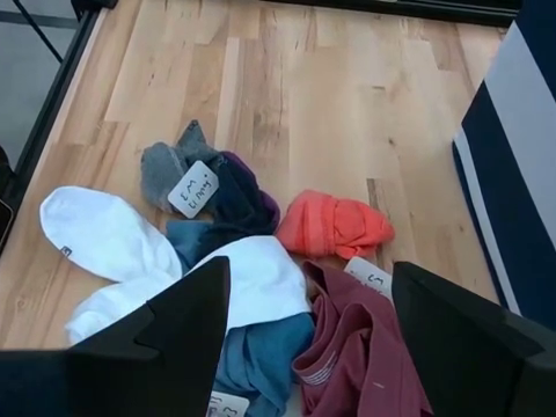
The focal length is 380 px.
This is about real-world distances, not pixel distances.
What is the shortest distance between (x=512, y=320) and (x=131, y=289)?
292 millimetres

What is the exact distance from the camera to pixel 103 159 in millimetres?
415

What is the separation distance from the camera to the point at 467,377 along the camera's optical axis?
0.238 ft

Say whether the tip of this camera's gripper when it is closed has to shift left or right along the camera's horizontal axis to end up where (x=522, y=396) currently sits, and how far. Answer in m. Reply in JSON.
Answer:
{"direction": "right", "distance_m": 0.028}

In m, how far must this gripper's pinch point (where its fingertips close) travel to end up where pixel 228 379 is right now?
0.212

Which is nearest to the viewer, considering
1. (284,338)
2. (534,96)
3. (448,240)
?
(284,338)

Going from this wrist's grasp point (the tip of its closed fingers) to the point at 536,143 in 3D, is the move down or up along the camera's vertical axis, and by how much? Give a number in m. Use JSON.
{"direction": "up", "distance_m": 0.075}

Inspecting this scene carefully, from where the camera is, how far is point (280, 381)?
0.914 feet

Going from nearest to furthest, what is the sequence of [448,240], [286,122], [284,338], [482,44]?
[284,338]
[448,240]
[286,122]
[482,44]

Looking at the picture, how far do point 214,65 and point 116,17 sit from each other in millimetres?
170

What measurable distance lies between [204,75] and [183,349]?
0.482 m

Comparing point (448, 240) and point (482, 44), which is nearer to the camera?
point (448, 240)

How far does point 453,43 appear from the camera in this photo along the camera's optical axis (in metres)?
0.590

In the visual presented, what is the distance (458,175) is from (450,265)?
125mm

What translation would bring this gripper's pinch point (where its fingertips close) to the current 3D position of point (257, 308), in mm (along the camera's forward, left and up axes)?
(179, 26, -58)

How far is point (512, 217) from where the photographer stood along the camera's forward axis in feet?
1.159

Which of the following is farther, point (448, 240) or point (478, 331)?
point (448, 240)

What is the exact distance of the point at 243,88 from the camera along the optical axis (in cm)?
49.2

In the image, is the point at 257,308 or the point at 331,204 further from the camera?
the point at 331,204

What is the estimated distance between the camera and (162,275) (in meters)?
0.325

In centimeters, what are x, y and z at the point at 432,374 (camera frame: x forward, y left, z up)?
(8.5, -3.5, -3.8)

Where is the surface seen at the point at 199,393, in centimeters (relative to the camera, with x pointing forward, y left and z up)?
(7.8, 1.6, -3.8)

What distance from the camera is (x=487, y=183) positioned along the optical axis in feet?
1.298

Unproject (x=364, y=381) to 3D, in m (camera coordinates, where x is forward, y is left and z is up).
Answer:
(0.253, -0.058, -0.117)

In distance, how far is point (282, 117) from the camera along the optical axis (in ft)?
1.553

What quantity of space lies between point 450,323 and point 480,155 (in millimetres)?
393

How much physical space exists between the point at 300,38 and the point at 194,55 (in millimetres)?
160
